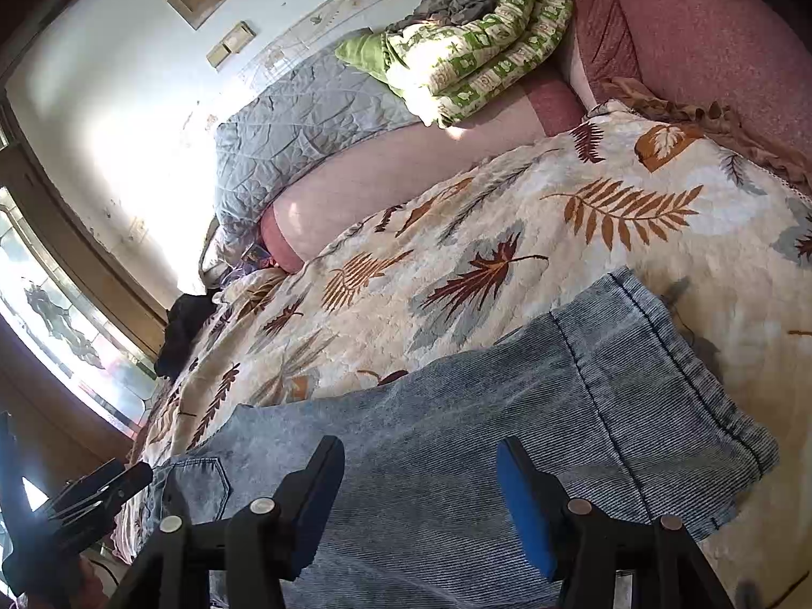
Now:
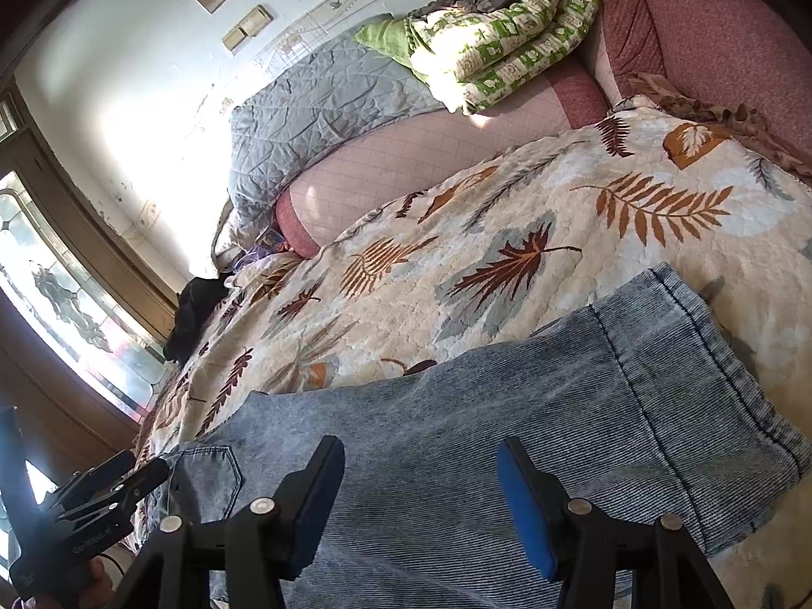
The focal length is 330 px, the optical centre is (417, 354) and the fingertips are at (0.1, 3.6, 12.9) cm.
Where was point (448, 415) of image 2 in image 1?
[417, 422]
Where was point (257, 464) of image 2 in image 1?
[244, 474]
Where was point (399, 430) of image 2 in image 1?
[372, 437]
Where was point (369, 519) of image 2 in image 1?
[344, 521]
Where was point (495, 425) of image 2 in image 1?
[457, 430]
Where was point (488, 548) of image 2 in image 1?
[446, 546]
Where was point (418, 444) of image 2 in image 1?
[388, 449]
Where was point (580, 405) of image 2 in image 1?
[538, 409]
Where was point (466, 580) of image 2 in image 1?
[428, 576]
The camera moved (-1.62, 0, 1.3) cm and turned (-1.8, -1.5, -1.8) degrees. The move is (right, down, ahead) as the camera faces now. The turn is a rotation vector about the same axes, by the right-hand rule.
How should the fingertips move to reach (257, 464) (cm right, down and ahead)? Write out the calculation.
Same point in image 1: (244, 474)
Lens distortion: too large to triangulate
Estimated depth ≈ 28.6 cm
Right of the camera ≈ -15.7 cm
Down from the camera ≈ 10.8 cm
Offset = (right, down, depth) − fingertips = (-15.7, 10.8, 28.6) − (0.1, 3.6, 12.9) = (-15.8, 7.2, 15.7) cm
Between the fingers? no
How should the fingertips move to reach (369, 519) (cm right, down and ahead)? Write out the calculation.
Same point in image 1: (344, 521)
Lens distortion: too large to triangulate
Estimated depth ≈ 17.9 cm
Right of the camera ≈ -2.9 cm
Down from the camera ≈ 9.8 cm
Offset = (right, down, depth) − fingertips = (-2.9, 9.8, 17.9) − (0.1, 3.6, 12.9) = (-3.0, 6.2, 5.0) cm
Between the fingers? no
